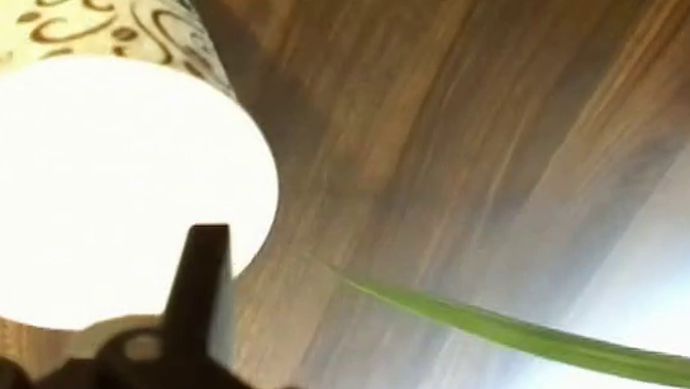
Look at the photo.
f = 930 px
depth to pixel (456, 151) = 39 cm
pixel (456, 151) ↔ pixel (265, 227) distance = 18 cm
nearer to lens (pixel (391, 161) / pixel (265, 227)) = Pixel (265, 227)
